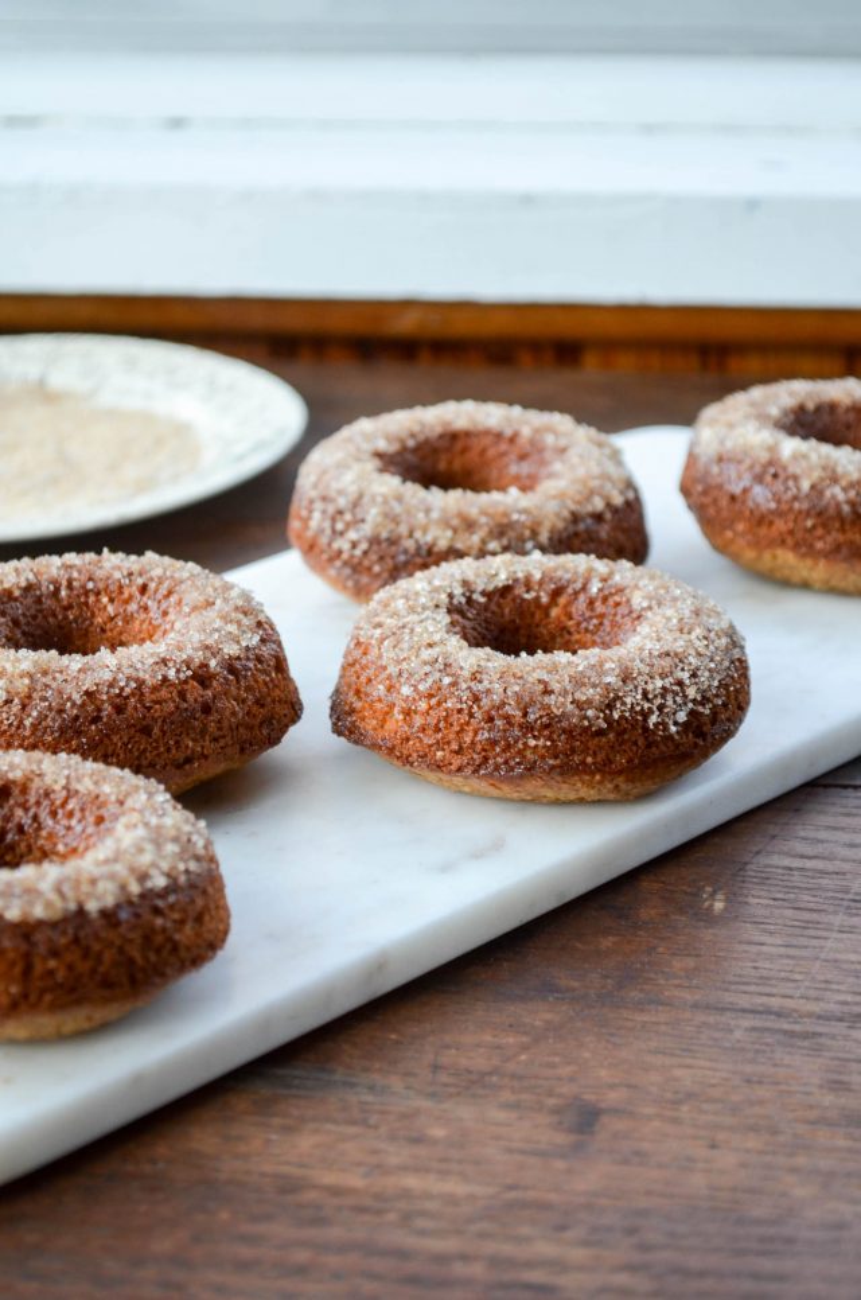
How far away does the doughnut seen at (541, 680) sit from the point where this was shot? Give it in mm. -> Looks like 480 millimeters.
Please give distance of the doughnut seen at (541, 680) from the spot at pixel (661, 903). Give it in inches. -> approx 1.9 inches
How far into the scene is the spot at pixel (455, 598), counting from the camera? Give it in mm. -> I'd say 516 millimeters.
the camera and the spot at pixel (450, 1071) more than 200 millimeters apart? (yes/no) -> yes
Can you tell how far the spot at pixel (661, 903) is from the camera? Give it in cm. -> Somewhere near 46.3 centimeters.
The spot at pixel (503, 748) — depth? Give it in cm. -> Roughly 47.6 centimeters from the viewpoint.
